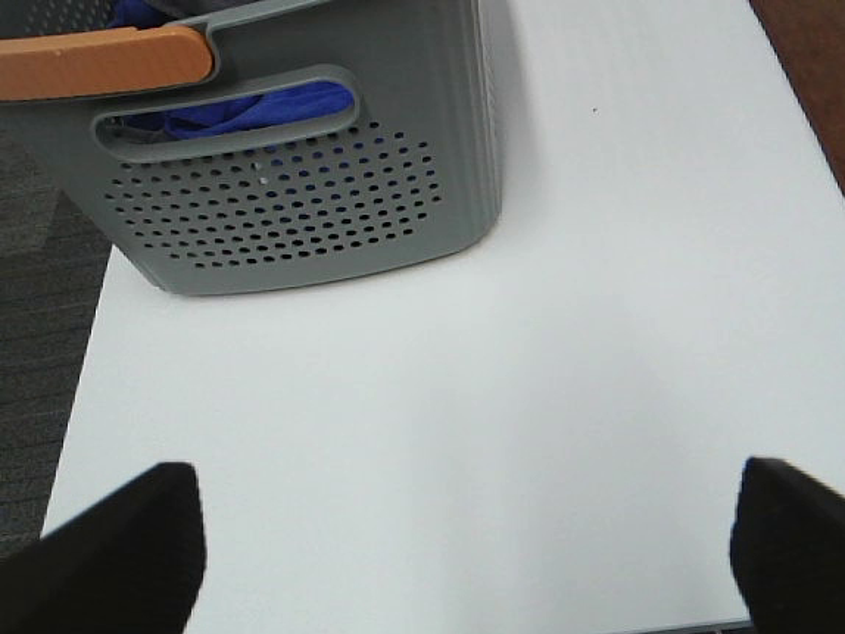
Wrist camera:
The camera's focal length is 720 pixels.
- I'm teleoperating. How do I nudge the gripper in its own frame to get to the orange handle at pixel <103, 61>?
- Left by 0.141 m, up by 0.066 m and forward by 0.207 m.
